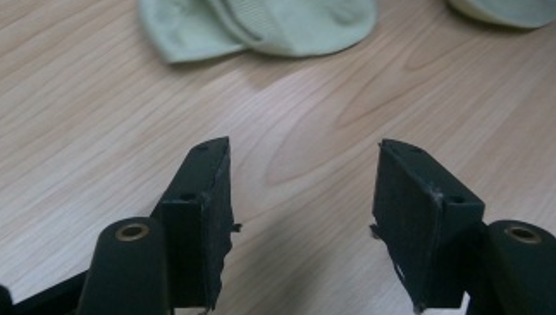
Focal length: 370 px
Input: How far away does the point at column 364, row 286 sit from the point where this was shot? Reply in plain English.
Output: It's about 0.121 metres away.
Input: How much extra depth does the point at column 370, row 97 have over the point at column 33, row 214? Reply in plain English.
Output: 0.042 metres.
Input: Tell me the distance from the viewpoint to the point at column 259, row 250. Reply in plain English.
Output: The point at column 259, row 250 sits about 0.123 metres away.
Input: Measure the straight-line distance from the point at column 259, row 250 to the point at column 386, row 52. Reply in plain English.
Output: Somewhere around 0.113 metres.
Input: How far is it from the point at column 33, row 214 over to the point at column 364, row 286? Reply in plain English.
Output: Just about 0.111 metres.
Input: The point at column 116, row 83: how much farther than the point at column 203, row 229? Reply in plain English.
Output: by 0.081 metres
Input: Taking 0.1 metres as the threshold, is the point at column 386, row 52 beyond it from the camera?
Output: Yes
